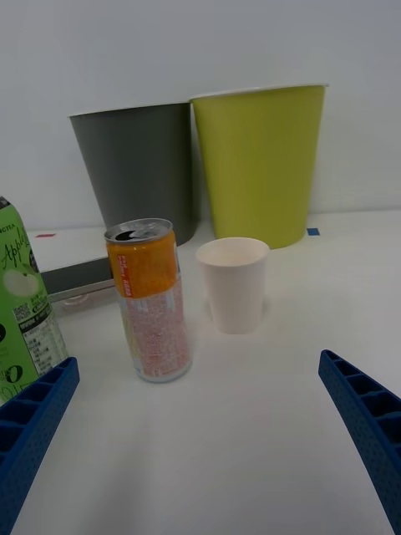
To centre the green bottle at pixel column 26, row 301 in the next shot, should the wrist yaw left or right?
left
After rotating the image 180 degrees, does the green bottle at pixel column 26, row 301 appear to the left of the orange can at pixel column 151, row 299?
no
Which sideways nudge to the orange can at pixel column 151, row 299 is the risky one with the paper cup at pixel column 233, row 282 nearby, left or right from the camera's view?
right
